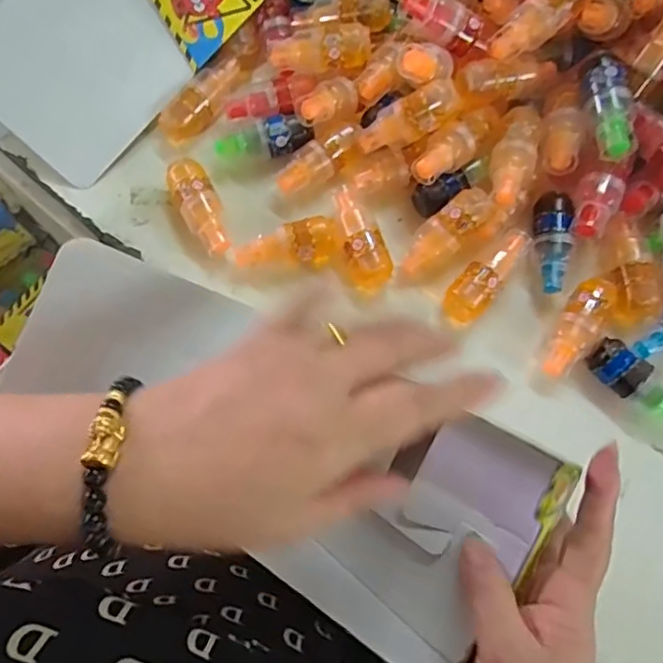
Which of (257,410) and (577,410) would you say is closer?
(257,410)

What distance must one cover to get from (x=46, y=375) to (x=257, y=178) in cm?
24.9

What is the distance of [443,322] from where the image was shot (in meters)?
0.438

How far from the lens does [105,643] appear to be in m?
0.202

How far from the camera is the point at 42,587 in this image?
200 mm

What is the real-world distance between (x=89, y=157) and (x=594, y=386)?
1.383 ft

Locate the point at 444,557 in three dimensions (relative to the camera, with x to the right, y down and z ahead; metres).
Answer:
(0.065, 0.130, 0.336)

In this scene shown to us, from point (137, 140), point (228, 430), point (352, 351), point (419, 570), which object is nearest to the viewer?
point (228, 430)

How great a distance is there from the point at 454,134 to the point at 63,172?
305 mm

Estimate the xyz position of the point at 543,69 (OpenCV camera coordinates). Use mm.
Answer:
(163, -201, 449)

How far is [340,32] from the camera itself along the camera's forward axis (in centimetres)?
43.8

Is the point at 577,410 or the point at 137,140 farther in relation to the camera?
the point at 137,140

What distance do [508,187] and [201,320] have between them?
0.780 feet

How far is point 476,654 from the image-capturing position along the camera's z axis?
0.282m

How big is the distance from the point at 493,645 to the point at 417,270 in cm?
25.3

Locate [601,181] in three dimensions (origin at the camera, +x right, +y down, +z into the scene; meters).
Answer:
(0.194, -0.108, 0.421)

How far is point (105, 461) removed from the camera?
20.3cm

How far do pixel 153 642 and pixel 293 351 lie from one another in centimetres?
11.6

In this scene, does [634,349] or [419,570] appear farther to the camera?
[634,349]

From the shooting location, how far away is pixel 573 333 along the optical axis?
1.361 ft

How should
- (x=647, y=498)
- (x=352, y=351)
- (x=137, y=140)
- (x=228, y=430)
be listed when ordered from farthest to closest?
(x=137, y=140) → (x=647, y=498) → (x=352, y=351) → (x=228, y=430)

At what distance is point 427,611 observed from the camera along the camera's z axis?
1.084 feet

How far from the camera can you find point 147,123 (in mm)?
468
